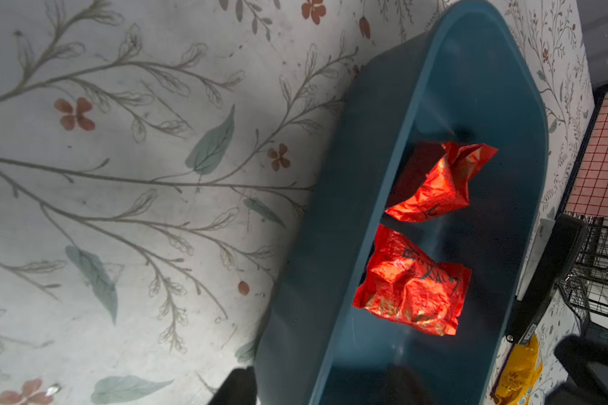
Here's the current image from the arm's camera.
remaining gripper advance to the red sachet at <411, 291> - 9.1 cm
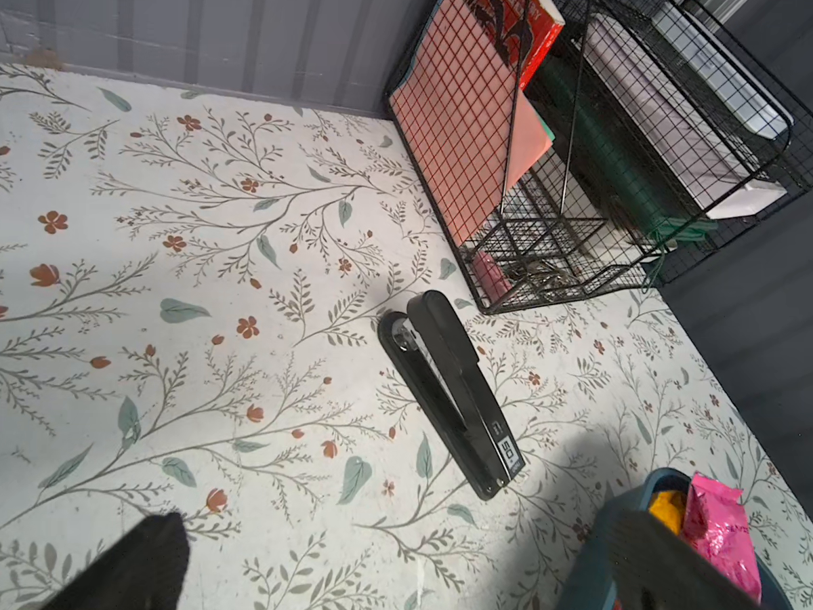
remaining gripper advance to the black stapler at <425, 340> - 23.2 cm
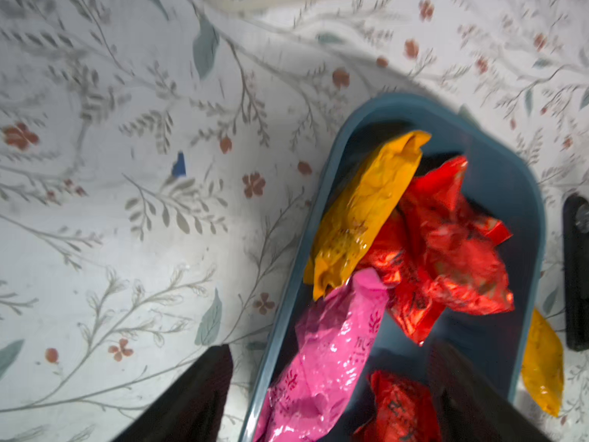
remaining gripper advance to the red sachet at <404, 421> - 3.4 cm
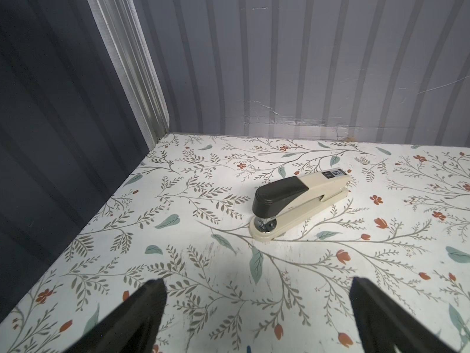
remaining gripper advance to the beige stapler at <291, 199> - 12.6 cm
